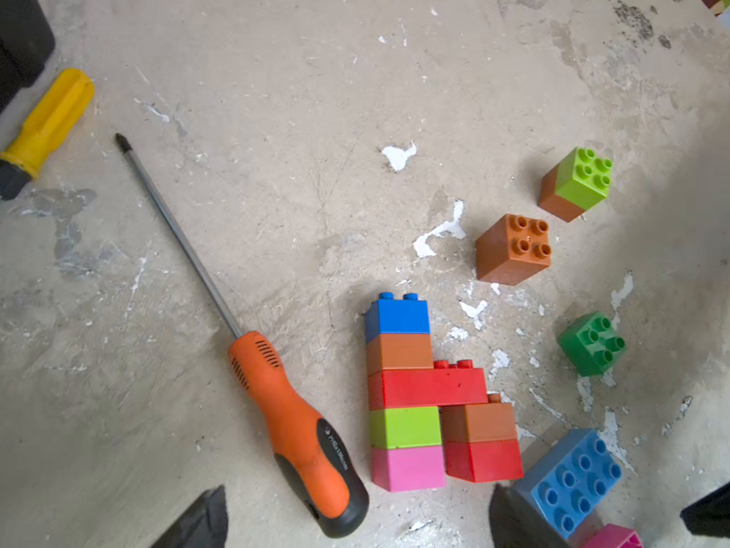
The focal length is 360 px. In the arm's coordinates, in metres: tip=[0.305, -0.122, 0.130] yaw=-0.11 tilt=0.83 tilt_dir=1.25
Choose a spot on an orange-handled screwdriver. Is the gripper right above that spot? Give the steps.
Orange-handled screwdriver: pixel (297, 429)
Going straight down, the gripper lands at: (323, 478)
Gap right in the image ≈ -0.013 m
Gap up in the image ≈ 0.021 m
Image right, in the arm's axes = (cos(yaw), sin(yaw)) = (cos(-0.11), sin(-0.11)) = (0.994, -0.110)
Image up, in the arm's axes = (-sin(yaw), cos(yaw)) = (0.110, 0.994)
Move = gap right × image right + gap up × image up = -0.013 × (0.994, -0.110) + 0.021 × (0.110, 0.994) = (-0.011, 0.022) m
New position = tip + move = (0.305, -0.122) + (-0.011, 0.022) = (0.294, -0.100) m
Length of the move = √((-0.011)² + 0.022²) = 0.025 m
Lined up (within 0.02 m)? 0.025 ≥ 0.02, so no
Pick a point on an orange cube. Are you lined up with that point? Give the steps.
Orange cube: pixel (514, 248)
Going straight down, the gripper lands at: (323, 478)
Gap right in the image ≈ 0.118 m
Gap up in the image ≈ 0.127 m
Image right, in the arm's axes = (cos(yaw), sin(yaw)) = (cos(-0.11), sin(-0.11)) = (0.994, -0.110)
Image up, in the arm's axes = (-sin(yaw), cos(yaw)) = (0.110, 0.994)
Move = gap right × image right + gap up × image up = 0.118 × (0.994, -0.110) + 0.127 × (0.110, 0.994) = (0.131, 0.113) m
New position = tip + move = (0.305, -0.122) + (0.131, 0.113) = (0.436, -0.009) m
Length of the move = √(0.131² + 0.113²) = 0.173 m
Lined up (within 0.02 m)? 0.173 ≥ 0.02, so no
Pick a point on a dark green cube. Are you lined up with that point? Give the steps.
Dark green cube: pixel (592, 341)
Going straight down, the gripper lands at: (323, 478)
Gap right in the image ≈ 0.186 m
Gap up in the image ≈ 0.077 m
Image right, in the arm's axes = (cos(yaw), sin(yaw)) = (cos(-0.11), sin(-0.11)) = (0.994, -0.110)
Image up, in the arm's axes = (-sin(yaw), cos(yaw)) = (0.110, 0.994)
Move = gap right × image right + gap up × image up = 0.186 × (0.994, -0.110) + 0.077 × (0.110, 0.994) = (0.193, 0.056) m
New position = tip + move = (0.305, -0.122) + (0.193, 0.056) = (0.498, -0.066) m
Length of the move = √(0.193² + 0.056²) = 0.201 m
Lined up (within 0.02 m)? 0.201 ≥ 0.02, so no
